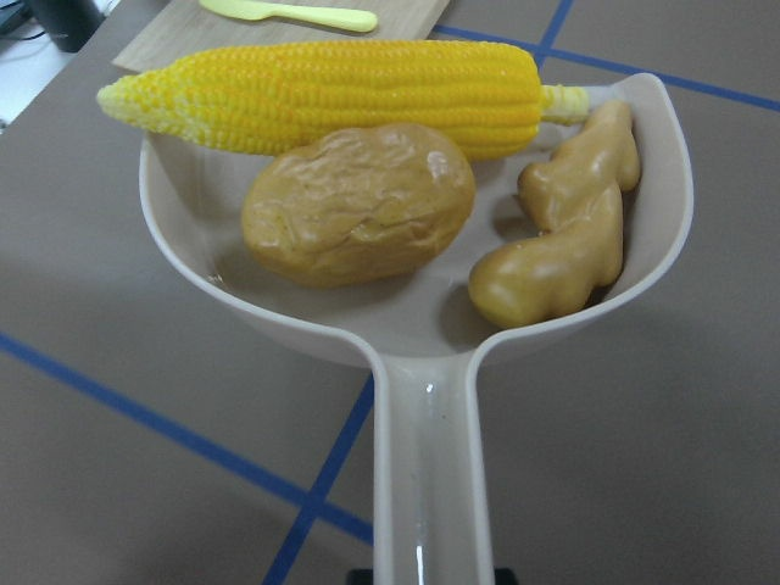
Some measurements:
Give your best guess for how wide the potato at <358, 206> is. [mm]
55

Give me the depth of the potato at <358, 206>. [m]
0.191

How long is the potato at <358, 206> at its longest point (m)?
0.083

